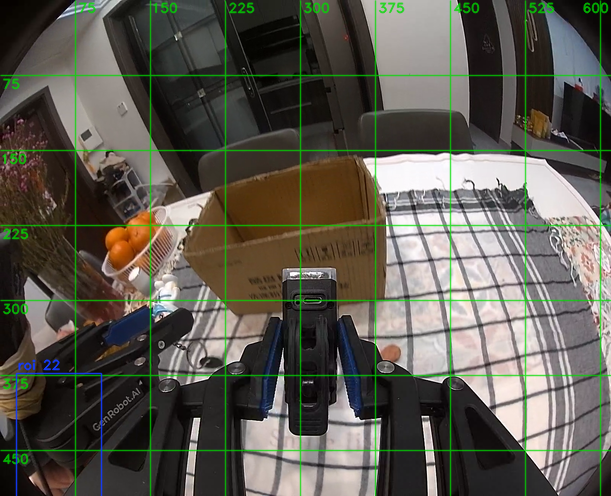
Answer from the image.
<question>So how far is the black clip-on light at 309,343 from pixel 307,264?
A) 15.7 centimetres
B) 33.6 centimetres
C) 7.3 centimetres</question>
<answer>A</answer>
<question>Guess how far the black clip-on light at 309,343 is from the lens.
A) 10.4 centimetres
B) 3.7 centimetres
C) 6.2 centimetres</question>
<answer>A</answer>
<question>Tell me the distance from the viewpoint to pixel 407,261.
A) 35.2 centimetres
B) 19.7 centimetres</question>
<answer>A</answer>
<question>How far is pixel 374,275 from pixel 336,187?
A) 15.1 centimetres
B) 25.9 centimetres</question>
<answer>A</answer>
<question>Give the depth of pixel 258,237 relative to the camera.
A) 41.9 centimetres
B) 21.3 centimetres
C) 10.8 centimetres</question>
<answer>A</answer>
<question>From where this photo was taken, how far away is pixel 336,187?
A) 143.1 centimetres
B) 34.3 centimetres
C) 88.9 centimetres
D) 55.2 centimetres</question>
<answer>B</answer>
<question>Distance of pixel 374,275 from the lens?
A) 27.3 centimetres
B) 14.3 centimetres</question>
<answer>A</answer>
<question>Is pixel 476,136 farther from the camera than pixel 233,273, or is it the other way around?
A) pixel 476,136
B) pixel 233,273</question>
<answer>A</answer>
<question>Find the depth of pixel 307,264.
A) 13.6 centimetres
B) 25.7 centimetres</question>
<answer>B</answer>
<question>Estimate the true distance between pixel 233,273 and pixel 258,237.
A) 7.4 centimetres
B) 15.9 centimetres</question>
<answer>B</answer>
